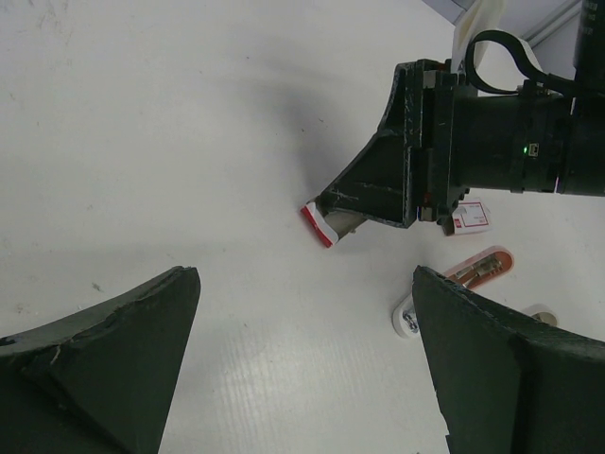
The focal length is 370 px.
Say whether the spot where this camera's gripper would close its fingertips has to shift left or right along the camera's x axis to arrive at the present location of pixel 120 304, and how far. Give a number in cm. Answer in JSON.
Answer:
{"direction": "left", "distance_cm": 5.0}

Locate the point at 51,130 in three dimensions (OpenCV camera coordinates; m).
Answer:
(-0.153, -0.061, 0.223)

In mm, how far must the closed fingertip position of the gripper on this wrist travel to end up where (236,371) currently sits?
108

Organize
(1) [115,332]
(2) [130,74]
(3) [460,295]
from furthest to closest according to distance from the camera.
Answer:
(2) [130,74], (3) [460,295], (1) [115,332]

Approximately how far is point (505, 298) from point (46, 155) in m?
0.42

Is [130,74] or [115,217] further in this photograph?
[130,74]

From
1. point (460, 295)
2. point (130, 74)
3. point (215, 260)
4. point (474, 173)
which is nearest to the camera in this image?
point (460, 295)

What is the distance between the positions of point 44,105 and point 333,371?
25.3cm

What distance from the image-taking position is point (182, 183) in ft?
0.83

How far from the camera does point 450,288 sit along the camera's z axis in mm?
115

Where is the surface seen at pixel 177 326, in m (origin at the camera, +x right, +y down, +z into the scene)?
(-0.044, 0.033, 0.128)

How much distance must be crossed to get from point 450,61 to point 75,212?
9.27 inches

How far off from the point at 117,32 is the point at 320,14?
235mm

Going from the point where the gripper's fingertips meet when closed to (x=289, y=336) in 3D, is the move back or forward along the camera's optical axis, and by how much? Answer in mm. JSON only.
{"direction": "forward", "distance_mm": 101}

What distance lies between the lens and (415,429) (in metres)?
0.27

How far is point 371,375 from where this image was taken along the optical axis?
0.887 feet

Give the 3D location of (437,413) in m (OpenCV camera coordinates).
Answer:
(0.105, 0.143, 0.287)

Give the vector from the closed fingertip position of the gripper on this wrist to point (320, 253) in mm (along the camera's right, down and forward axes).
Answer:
(14, 0, 140)

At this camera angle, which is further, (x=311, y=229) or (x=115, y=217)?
(x=311, y=229)

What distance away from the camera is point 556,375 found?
6.3 centimetres

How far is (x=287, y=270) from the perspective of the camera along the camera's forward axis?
26.9cm

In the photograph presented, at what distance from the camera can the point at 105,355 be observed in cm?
8.4

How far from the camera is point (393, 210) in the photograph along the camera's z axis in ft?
0.83

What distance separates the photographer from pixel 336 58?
15.71 inches

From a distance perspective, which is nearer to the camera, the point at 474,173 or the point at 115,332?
the point at 115,332

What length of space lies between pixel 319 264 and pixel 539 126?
166mm

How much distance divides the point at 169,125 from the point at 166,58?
0.06m
